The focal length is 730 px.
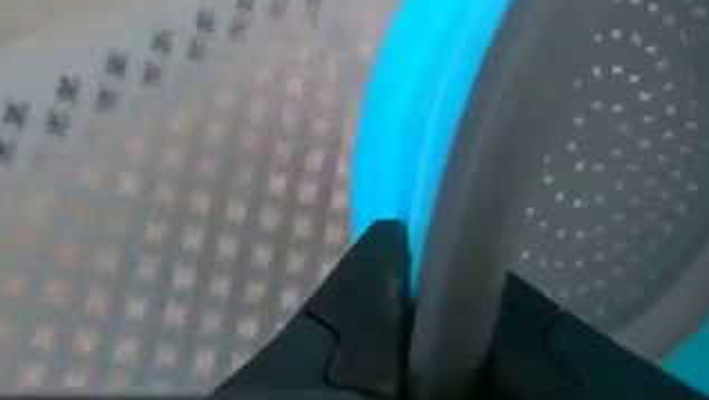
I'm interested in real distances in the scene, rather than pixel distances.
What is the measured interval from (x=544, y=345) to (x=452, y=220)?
1.4cm

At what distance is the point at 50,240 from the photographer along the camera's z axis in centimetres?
20.1

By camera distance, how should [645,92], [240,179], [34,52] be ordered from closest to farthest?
[645,92] → [34,52] → [240,179]

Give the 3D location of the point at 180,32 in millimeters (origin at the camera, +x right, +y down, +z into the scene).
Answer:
(-52, -50, 213)

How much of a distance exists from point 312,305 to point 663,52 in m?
0.107

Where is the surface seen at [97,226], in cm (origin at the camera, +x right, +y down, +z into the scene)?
(-7.3, 0.7, 20.7)

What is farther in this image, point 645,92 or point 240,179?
point 240,179

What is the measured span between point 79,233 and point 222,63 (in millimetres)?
65

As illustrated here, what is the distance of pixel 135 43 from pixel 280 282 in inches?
3.33

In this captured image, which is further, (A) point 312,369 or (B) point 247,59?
(B) point 247,59

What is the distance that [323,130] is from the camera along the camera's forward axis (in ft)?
0.772

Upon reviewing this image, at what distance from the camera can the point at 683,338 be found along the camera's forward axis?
0.580ft

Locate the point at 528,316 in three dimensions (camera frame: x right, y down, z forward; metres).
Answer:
(0.018, 0.012, 0.075)

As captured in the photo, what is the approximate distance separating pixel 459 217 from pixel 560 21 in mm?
21

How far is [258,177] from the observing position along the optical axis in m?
0.225

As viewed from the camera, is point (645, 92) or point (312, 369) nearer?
point (312, 369)

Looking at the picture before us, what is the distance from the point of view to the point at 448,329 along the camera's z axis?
0.073 meters

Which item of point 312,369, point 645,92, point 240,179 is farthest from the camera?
point 240,179

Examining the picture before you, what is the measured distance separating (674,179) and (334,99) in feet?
0.365

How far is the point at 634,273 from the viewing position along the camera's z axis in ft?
0.551

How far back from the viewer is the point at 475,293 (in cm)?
7.2

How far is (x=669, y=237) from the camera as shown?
16.9 centimetres

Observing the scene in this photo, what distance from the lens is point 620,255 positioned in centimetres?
16.4
